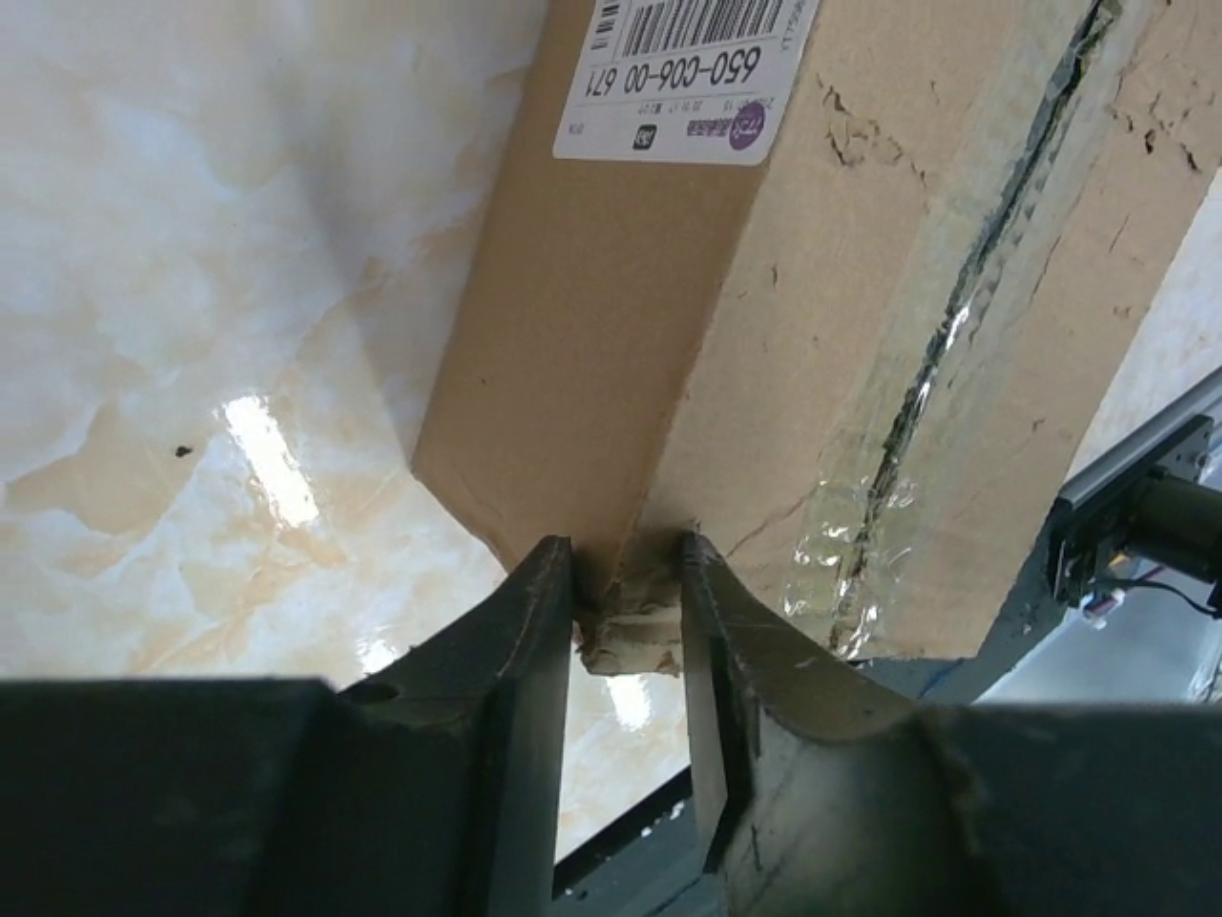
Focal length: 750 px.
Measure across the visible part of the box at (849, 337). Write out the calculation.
True span ≈ 19.8 cm
Opposite edges: (453, 337), (1131, 337)
Apparent span = 1131 − 453 = 678 px
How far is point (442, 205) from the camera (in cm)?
19.8
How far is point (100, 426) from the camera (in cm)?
17.3
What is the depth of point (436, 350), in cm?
21.2
